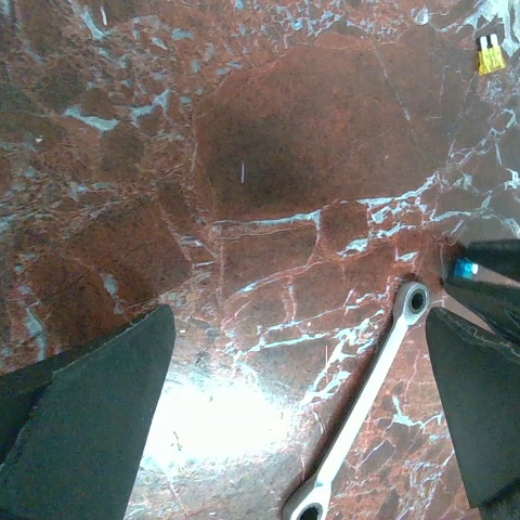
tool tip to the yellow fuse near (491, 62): 18.3 cm
